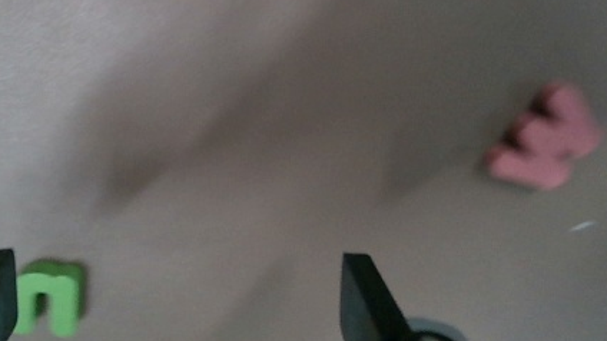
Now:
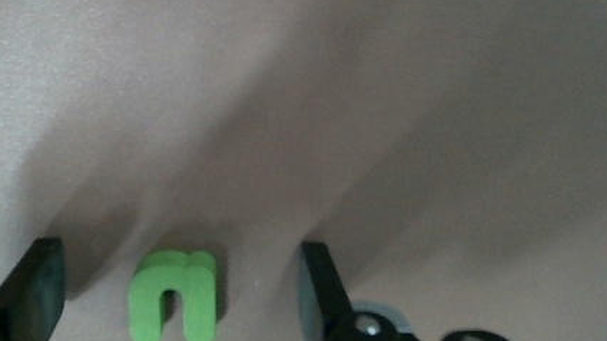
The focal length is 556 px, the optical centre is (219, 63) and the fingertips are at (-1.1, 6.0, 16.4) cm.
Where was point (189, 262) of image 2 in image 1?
[58, 272]
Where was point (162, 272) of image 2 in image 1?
[37, 278]
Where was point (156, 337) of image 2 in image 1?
[29, 328]
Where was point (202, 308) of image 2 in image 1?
[66, 308]
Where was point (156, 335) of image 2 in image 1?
[29, 327]
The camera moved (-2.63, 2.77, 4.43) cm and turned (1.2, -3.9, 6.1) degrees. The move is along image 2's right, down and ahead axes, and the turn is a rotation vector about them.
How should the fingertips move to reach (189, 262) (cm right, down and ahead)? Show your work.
Match in image 1: (58, 272)
Lens distortion: small
With the camera's turn undone = (58, 272) rotated by (-1.2, 3.9, -6.1) degrees = (120, 296)
Disparity in x = 120 - 189 = -69 px
Pixels from centre = 120 - 219 = -99 px
Depth = (focal length · move right - pixels from centre · move ahead) / disparity = (556 · (-2.63) - (-99) · 4.43) / (-69) = (-1462.28 - (-438.57)) / (-69) = -1023.71 / (-69) = 14.8 cm
Right of the camera = (x - centre x) · depth / focal length = (189 - 219) · 14.8 / 556 = -0.8 cm
Down from the camera = (y - centre y) · depth / focal length = (262 - 63) · 14.8 / 556 = 5.3 cm
From the fingertips = (right, down, depth) - fingertips = (-0.8, 5.3, 14.8) - (-1.1, 6.0, 16.4) = (0.3, -0.7, -1.6) cm
Would the fingertips close on that exact spot? yes
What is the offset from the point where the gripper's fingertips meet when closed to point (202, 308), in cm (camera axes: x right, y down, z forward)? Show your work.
Match in image 1: (66, 308)
Lens distortion: small
With the camera's turn undone = (66, 308) rotated by (-1.2, 3.9, -6.1) degrees = (132, 331)
Disparity in x = 132 - 202 = -70 px
Pixels from centre = 132 - 219 = -87 px
Depth = (focal length · move right - pixels from centre · move ahead) / disparity = (556 · (-2.63) - (-87) · 4.43) / (-70) = (-1462.28 - (-385.41)) / (-70) = -1076.87 / (-70) = 15.4 cm
Right of the camera = (x - centre x) · depth / focal length = (202 - 219) · 15.4 / 556 = -0.5 cm
Down from the camera = (y - centre y) · depth / focal length = (308 - 63) · 15.4 / 556 = 6.8 cm
From the fingertips = (right, down, depth) - fingertips = (-0.5, 6.8, 15.4) - (-1.1, 6.0, 16.4) = (0.6, 0.8, -1.0) cm
Would the fingertips close on that exact spot? yes
